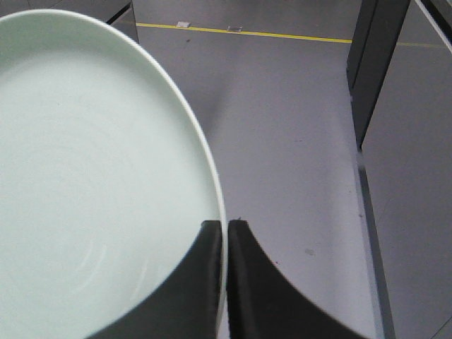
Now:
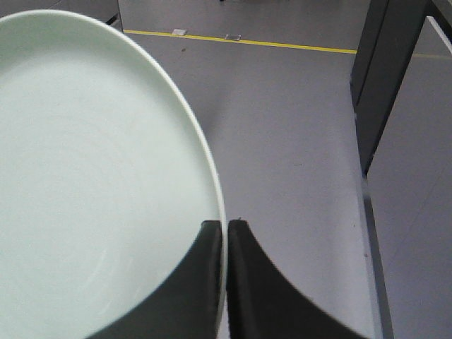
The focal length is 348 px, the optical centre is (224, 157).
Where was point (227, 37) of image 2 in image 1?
[229, 29]
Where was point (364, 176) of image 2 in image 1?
[359, 149]
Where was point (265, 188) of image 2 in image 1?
[268, 161]
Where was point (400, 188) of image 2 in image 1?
[389, 150]
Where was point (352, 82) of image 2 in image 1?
[348, 68]
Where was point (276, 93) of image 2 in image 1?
[277, 79]
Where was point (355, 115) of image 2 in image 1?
[351, 97]
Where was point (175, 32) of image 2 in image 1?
[179, 24]
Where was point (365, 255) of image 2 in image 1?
[359, 216]
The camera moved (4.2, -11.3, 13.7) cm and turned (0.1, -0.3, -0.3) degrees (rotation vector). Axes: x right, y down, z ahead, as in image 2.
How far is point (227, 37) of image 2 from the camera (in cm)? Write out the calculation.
In image 1: (229, 29)
Lens distortion: small
Corrected for the turn = (229, 29) rotated by (-0.1, 0.3, 0.3) degrees = (231, 30)
Parallax in y = 30 - 37 = -7 px, too small to triangulate
Depth ≈ 283.2 cm
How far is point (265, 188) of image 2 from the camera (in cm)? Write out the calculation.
In image 1: (268, 161)
Lens distortion: small
Corrected for the turn = (268, 161) rotated by (-0.1, 0.3, 0.3) degrees = (270, 162)
Parallax in y = 162 - 188 = -26 px
Pixels from centre = 162 - 157 = 5 px
Depth = (focal length · move down - pixels from centre · move ahead) / parallax = (348 · (-11.3) - 5 · 13.7) / (-26) = (-3932.4 - 68.5) / (-26) = -4000.9 / (-26) = 153.9 cm
